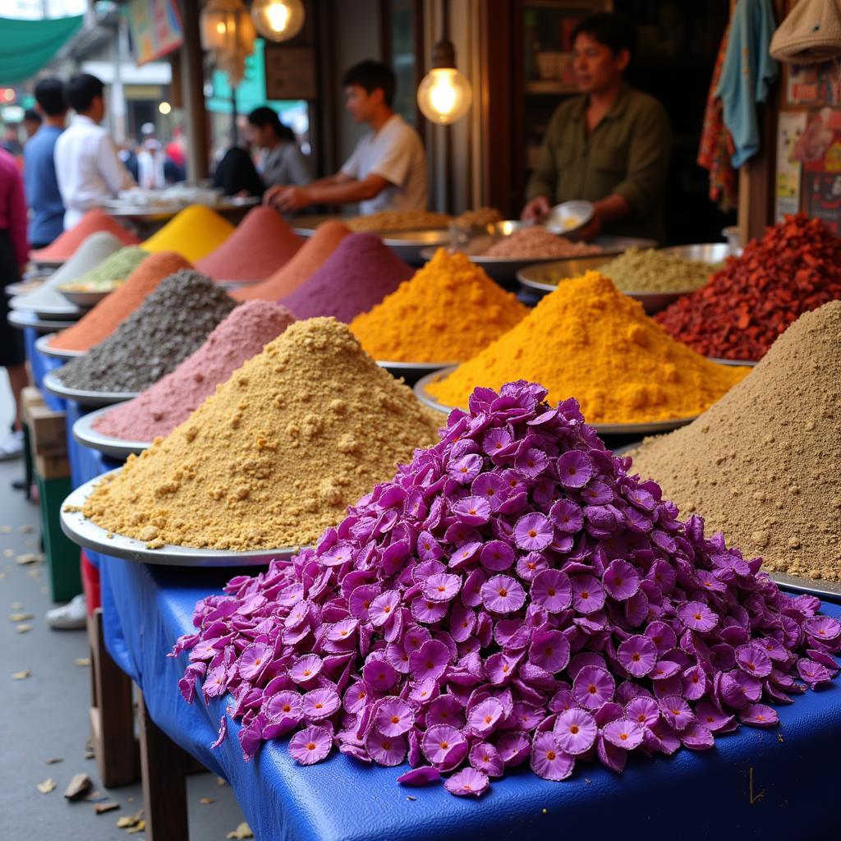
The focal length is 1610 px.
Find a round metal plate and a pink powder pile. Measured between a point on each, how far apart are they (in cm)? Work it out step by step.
Round metal plate: at (595, 425), depth ≈ 271.5 cm
Pink powder pile: at (198, 374), depth ≈ 297.1 cm
Difference across the image ≈ 71.2 cm
Depth difference = 297.1 - 271.5 = 25.6 cm
Distance = sqrt(difference across the image^2 + depth difference^2) = sqrt(71.2^2 + 25.6^2) = 75.7 cm
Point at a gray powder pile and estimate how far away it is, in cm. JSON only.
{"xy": [153, 336], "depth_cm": 337.7}
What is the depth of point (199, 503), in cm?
251.4
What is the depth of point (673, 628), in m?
2.074
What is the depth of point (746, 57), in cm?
376.3
